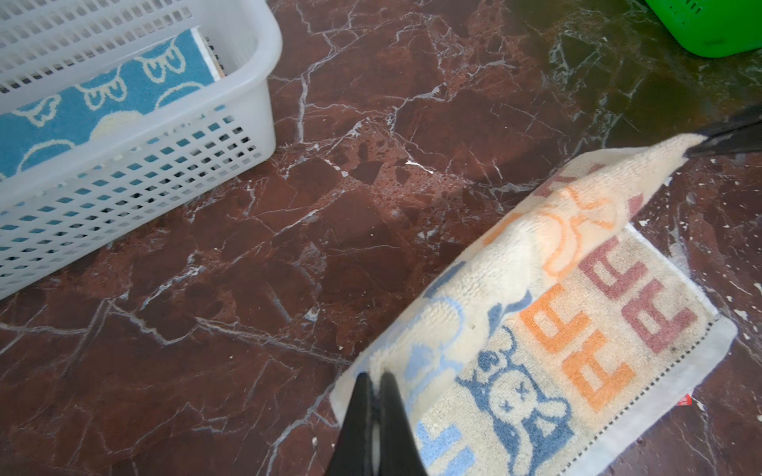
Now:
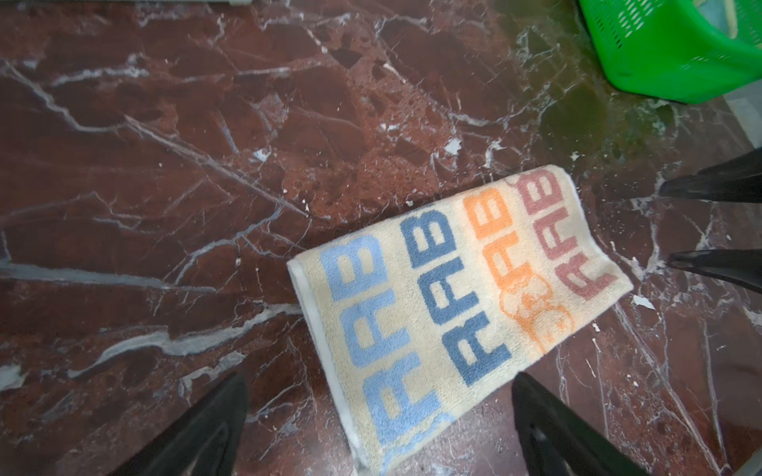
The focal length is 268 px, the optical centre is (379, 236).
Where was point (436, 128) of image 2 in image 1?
[479, 214]
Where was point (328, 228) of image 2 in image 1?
hidden
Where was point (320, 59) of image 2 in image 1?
[343, 186]
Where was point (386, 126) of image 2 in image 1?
[424, 234]
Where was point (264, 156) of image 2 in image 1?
[315, 315]
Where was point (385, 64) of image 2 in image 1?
[407, 162]
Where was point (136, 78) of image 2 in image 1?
[197, 276]
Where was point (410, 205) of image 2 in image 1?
hidden
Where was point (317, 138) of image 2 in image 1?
[359, 276]
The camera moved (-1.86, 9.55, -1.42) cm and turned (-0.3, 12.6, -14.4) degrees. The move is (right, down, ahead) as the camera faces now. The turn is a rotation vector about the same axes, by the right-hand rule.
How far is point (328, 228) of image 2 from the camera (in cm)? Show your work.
Same point in image 1: hidden, so can't triangulate
Estimated depth ≈ 20.6 cm
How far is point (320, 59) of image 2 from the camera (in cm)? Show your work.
Same point in image 1: (343, 186)
Lens distortion: small, but non-square pixels can throw off triangulation
Estimated depth ≈ 24.7 cm
